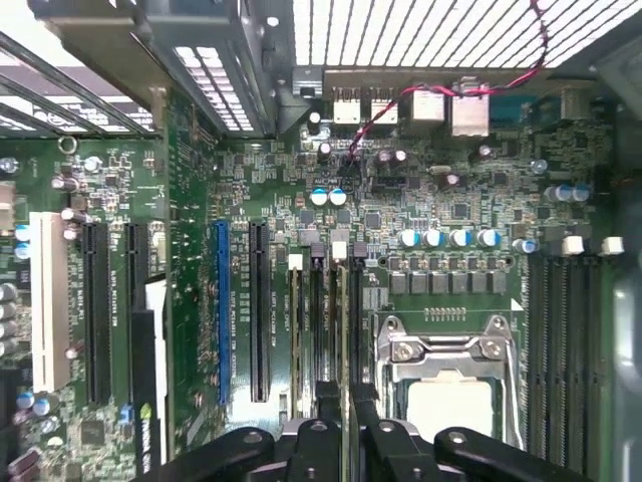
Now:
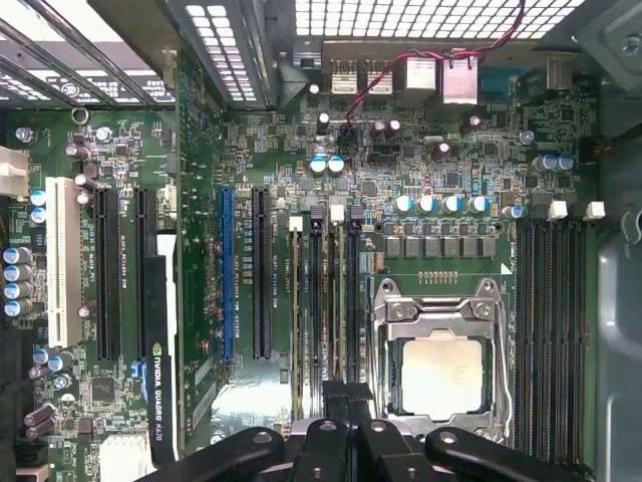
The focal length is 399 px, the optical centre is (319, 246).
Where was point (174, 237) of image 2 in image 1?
[163, 287]
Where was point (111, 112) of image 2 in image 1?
[101, 141]
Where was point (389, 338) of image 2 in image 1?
[394, 380]
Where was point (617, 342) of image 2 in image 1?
[634, 383]
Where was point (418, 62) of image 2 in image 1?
[426, 93]
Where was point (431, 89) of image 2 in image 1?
[439, 120]
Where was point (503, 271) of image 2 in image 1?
[513, 307]
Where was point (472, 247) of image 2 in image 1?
[482, 283]
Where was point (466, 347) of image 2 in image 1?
[475, 389]
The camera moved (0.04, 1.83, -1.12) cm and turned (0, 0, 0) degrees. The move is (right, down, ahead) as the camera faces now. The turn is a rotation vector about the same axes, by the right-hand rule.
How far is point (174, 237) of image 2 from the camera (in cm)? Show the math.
Match in image 1: (163, 287)
Lens distortion: small
With the camera's turn undone = (163, 287) rotated by (0, 0, 0) degrees = (163, 287)
Parallax in y = 287 − 237 = 50 px
Pixels from centre = 287 − 246 = 41 px
Depth = (focal length × move down − pixels from centre × move ahead) ÷ parallax = (399 × 1.83 − 41 × (-1.12)) ÷ 50 = (730.17 − (-45.92)) ÷ 50 = 776.09 ÷ 50 = 15.5 cm
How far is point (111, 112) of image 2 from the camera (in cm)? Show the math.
Match in image 1: (101, 141)
Lens distortion: small
With the camera's turn undone = (101, 141) rotated by (0, 0, 0) degrees = (101, 141)
Parallax in y = 141 − 112 = 29 px
Pixels from centre = 141 − 246 = -105 px
Depth = (focal length × move down − pixels from centre × move ahead) ÷ parallax = (399 × 1.83 − (-105) × (-1.12)) ÷ 29 = (730.17 − 117.6) ÷ 29 = 612.57 ÷ 29 = 21.1 cm
